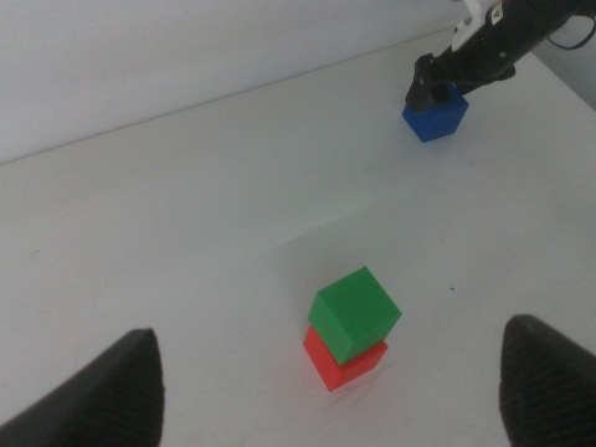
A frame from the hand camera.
If we only count the gripper's forward direction, how far is the green cube seen at <355, 314> from the fingertips in cm? Roughly is fine. Tell me briefly.

Something like 27 cm.

can u tell if the green cube seen at <355, 314> is left or right of gripper
Tell me briefly.

Right.

